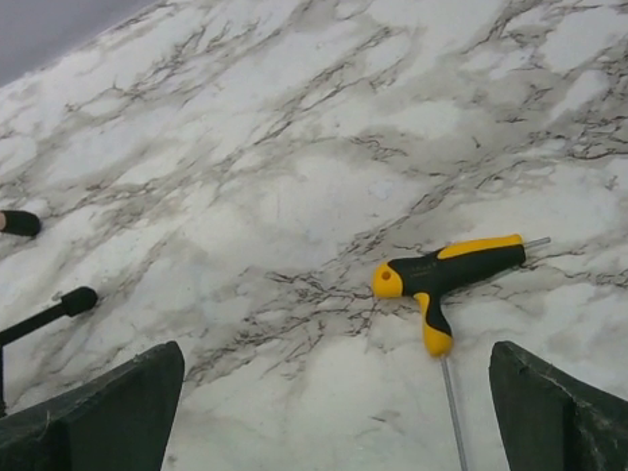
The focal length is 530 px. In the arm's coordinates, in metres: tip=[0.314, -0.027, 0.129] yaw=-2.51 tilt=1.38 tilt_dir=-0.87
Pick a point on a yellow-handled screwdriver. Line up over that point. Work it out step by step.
Yellow-handled screwdriver: at (425, 277)
Spot straight below the gripper: (428, 443)
Error right in the image ≈ 0.009 m
Error up in the image ≈ 0.078 m
Image right, in the arm's axes = (cos(yaw), sin(yaw)) = (cos(-2.51), sin(-2.51)) = (-0.807, -0.590)
Image up, in the arm's axes = (-sin(yaw), cos(yaw)) = (0.590, -0.807)
Move = error right × image right + error up × image up = 0.009 × (-0.807, -0.590) + 0.078 × (0.590, -0.807) = (0.039, -0.068) m
Target = tip + move = (0.314, -0.027) + (0.039, -0.068) = (0.353, -0.095) m
Length of the move = √(0.039² + (-0.068)²) = 0.078 m
Already lined up (within 0.02 m)? 0.078 ≥ 0.02, so no
